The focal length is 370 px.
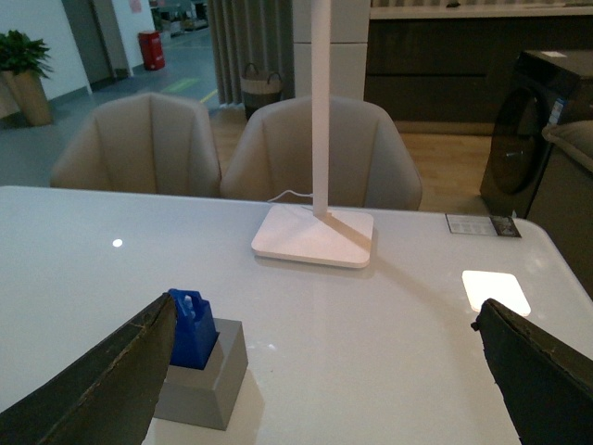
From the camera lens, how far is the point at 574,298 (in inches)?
22.70

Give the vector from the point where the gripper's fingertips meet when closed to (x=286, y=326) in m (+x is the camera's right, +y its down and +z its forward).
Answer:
(-0.022, 0.122, 0.434)

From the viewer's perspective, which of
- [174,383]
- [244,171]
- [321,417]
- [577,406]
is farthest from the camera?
[244,171]

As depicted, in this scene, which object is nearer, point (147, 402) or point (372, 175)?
point (147, 402)

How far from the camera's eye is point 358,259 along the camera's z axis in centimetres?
63.0

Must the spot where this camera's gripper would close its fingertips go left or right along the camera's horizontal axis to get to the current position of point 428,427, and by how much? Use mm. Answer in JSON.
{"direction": "right", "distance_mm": 140}

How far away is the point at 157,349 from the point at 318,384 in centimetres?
40.7

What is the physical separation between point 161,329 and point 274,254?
1.860 feet

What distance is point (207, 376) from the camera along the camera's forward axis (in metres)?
0.37

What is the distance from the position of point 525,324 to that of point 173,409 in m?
0.40

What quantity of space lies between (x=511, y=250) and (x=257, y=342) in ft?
1.63

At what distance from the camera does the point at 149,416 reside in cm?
8.7

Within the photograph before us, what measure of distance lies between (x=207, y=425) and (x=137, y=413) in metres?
0.37

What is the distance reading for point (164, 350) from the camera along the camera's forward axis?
9.1 centimetres

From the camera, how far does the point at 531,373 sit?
0.262ft

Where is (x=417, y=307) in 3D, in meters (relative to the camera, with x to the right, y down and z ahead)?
(0.186, 0.124, 0.567)

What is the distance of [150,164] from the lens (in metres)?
1.05

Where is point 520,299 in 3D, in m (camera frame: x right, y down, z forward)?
(0.352, 0.115, 0.576)

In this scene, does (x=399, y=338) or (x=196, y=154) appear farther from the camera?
(x=196, y=154)

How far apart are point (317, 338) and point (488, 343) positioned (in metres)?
0.44

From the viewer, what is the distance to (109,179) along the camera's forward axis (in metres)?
1.04

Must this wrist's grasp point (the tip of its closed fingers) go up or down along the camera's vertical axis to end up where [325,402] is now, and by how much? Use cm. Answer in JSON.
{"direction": "down", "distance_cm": 18.5}

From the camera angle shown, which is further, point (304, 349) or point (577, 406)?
point (304, 349)

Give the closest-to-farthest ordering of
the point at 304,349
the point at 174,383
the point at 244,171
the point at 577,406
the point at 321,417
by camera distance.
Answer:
the point at 577,406 → the point at 174,383 → the point at 321,417 → the point at 304,349 → the point at 244,171

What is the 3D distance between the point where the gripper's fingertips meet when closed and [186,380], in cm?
31.8

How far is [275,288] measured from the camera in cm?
61.0

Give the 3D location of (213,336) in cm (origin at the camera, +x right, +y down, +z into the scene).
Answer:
(-9.0, 11.9, 40.0)
